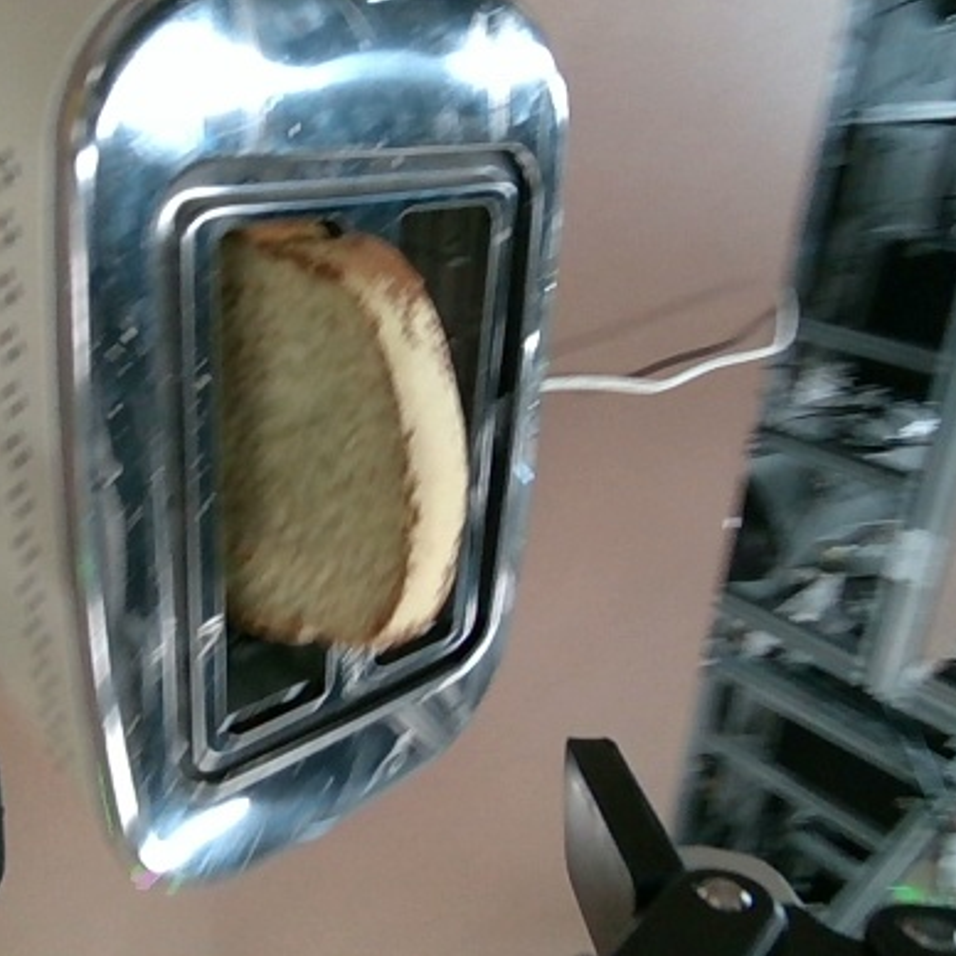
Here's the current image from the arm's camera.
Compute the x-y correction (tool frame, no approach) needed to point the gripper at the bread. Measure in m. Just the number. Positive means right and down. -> 0.009, -0.052
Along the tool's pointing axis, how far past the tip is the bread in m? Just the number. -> 0.055
